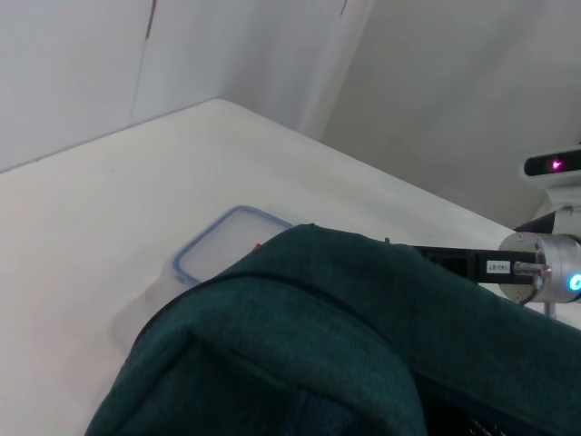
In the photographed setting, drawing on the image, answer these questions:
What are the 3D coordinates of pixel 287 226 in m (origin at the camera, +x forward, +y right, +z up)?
(0.551, 0.002, -0.006)

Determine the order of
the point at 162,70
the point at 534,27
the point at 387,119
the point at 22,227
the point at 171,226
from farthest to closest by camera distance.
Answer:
the point at 387,119 → the point at 534,27 → the point at 162,70 → the point at 171,226 → the point at 22,227

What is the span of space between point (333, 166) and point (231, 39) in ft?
0.70

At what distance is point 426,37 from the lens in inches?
56.28

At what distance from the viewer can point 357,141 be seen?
159.0 centimetres

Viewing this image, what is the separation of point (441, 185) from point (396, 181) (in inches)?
32.83

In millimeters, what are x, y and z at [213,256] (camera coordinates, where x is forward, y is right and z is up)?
(460, -59, -30)

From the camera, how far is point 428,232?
2.170ft

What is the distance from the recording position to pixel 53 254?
0.39 metres

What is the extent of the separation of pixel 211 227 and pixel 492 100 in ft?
3.80

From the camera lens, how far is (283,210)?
57.8 centimetres

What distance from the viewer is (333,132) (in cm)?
160.1

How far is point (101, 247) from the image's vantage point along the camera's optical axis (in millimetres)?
420

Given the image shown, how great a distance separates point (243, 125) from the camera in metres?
0.75

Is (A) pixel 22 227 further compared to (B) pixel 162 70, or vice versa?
(B) pixel 162 70

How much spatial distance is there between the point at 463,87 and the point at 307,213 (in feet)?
3.34

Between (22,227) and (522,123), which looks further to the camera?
(522,123)

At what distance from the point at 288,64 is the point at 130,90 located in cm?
48.6

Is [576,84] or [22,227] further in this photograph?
[576,84]

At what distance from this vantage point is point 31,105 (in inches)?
17.48

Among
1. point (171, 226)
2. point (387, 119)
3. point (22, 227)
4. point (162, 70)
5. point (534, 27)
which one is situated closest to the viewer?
point (22, 227)

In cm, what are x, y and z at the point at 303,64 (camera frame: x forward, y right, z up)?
(108.5, 3.7, 30.5)

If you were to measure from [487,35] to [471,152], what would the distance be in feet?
0.98
